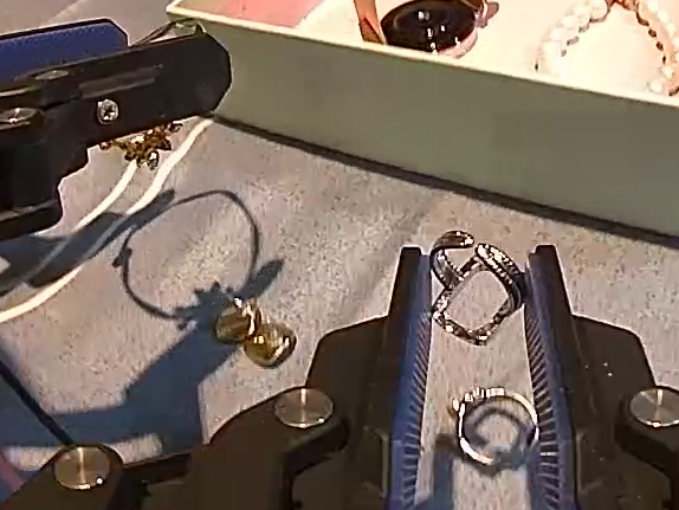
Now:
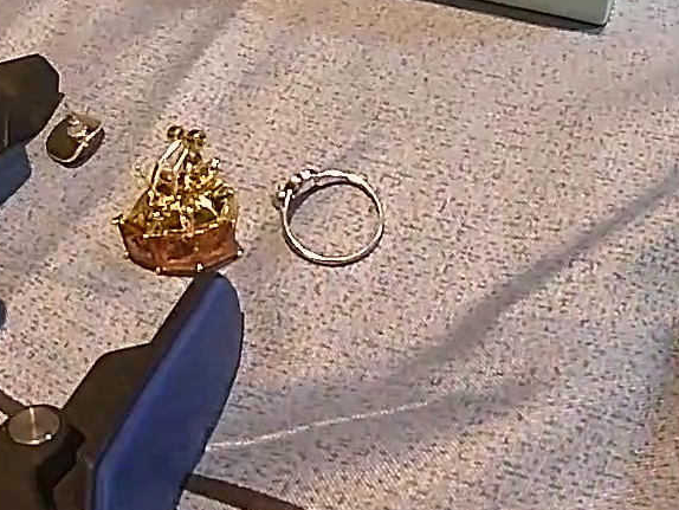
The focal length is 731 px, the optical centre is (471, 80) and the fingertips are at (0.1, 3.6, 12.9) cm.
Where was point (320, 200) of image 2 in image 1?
[487, 414]
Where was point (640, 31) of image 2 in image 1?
out of view
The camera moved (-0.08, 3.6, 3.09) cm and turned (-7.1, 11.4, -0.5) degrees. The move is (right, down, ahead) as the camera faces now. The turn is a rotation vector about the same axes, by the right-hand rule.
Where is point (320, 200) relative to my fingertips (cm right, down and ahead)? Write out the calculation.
In image 1: (487, 414)
Lens distortion: too large to triangulate
Estimated depth: about 13.8 cm
Right of the camera = (x - centre x) * depth / focal length = (320 - 471) * 13.8 / 731 = -2.9 cm
Down from the camera = (y - centre y) * depth / focal length = (200 - 80) * 13.8 / 731 = 2.3 cm
From the fingertips = (right, down, depth) - fingertips = (-2.9, 2.3, 13.8) - (0.1, 3.6, 12.9) = (-3.0, -1.3, 0.9) cm
Would the fingertips close on that exact spot? maybe
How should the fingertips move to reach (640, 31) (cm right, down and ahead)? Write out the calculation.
In image 1: out of view, so can't triangulate
Estimated depth: about 17.4 cm
Right of the camera = (x - centre x) * depth / focal length = (640 - 471) * 17.4 / 731 = 4.0 cm
Down from the camera = (y - centre y) * depth / focal length = (31 - 80) * 17.4 / 731 = -1.2 cm
From the fingertips = (right, down, depth) - fingertips = (4.0, -1.2, 17.4) - (0.1, 3.6, 12.9) = (3.9, -4.8, 4.5) cm
Would the fingertips close on that exact spot? no
